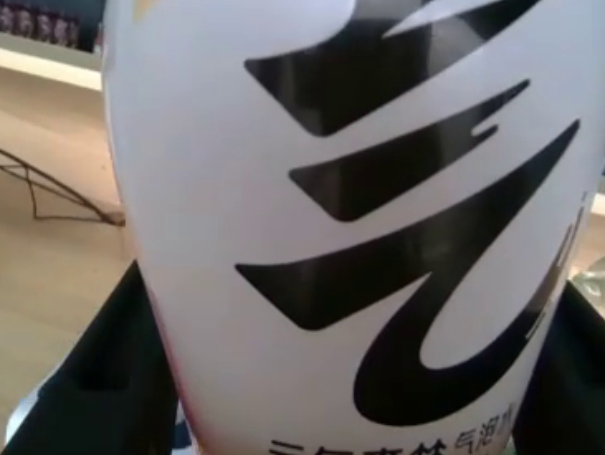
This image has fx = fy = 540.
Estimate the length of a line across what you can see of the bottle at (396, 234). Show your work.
Real size ≈ 5.7 cm
Opposite edges: (136, 234), (576, 234)
Size in pixels = 576 − 136 = 440 px
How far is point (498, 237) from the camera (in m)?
0.063
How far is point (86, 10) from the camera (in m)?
1.749
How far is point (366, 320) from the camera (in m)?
0.065
